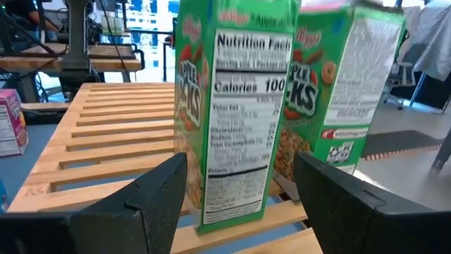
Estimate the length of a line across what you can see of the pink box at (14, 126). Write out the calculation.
Real size ≈ 13.4 cm
Edges: (14, 89), (14, 154)
Apparent size = 154 - 89 = 65 px
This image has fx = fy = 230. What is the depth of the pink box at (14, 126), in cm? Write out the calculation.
Depth = focal length × real size / apparent size = 230 × 13.4 / 65 = 47.4 cm
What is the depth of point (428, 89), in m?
3.555
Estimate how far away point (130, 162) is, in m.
0.194
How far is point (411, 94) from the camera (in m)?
3.727
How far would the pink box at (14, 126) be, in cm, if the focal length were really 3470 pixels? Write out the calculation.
Depth = focal length × real size / apparent size = 3470 × 13.4 / 65 = 715.4 cm
